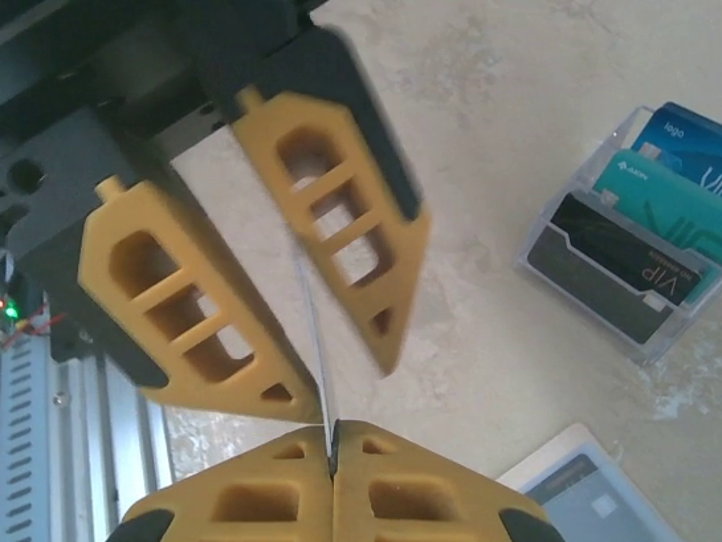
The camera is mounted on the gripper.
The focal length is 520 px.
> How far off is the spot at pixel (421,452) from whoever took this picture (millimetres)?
Roughly 81 millimetres.
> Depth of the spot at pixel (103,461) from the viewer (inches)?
Roughly 14.0 inches.
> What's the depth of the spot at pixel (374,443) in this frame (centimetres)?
Roughly 8.4 centimetres.
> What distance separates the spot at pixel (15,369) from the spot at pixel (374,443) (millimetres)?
Roughly 427 millimetres.
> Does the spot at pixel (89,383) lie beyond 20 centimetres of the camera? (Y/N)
Y.
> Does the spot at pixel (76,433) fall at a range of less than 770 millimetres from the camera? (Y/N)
Y.
